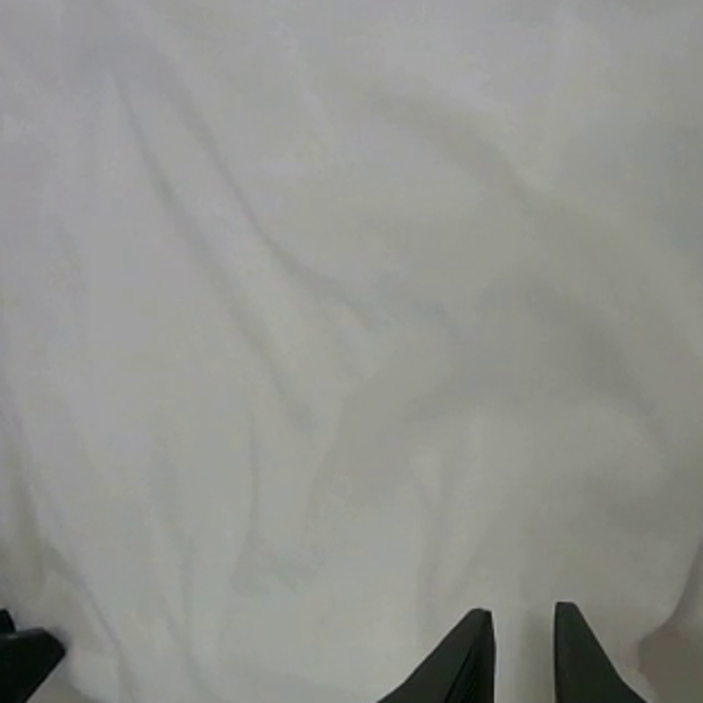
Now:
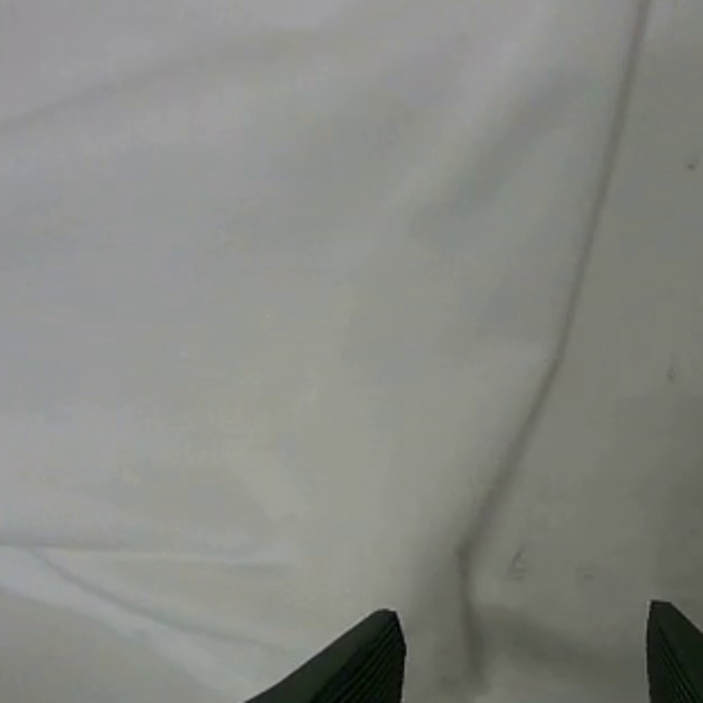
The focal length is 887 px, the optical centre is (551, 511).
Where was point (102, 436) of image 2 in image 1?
[226, 498]
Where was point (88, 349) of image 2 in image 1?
[219, 420]
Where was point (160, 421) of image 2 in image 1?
[281, 485]
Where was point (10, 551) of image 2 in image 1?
[133, 599]
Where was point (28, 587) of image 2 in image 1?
[148, 632]
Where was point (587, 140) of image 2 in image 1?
[678, 251]
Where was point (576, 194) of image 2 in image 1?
[667, 297]
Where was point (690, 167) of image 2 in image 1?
out of view
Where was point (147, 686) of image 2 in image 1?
out of view
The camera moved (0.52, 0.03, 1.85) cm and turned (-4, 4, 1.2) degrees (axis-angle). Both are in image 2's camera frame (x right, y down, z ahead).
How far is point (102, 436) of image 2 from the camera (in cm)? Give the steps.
In image 1: (226, 498)
Lens distortion: small
With the camera's turn undone = (226, 498) rotated by (4, -4, -1.2) degrees = (152, 442)
Shift in x = 152 - 102 = 50 px
Pixels from centre = 152 - 551 = -399 px
Depth = (focal length · move right - pixels from centre · move ahead) / shift = (887 · 0.52 - (-399) · 1.85) / 50 = (461.24 - (-738.15)) / 50 = 1199.39 / 50 = 24.0 cm
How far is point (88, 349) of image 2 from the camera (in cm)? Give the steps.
In image 1: (219, 420)
Lens distortion: small
With the camera's turn undone = (219, 420) rotated by (4, -4, -1.2) degrees = (140, 361)
Shift in x = 140 - 88 = 52 px
Pixels from centre = 140 - 551 = -411 px
Depth = (focal length · move right - pixels from centre · move ahead) / shift = (887 · 0.52 - (-411) · 1.85) / 52 = (461.24 - (-760.35)) / 52 = 1221.59 / 52 = 23.5 cm
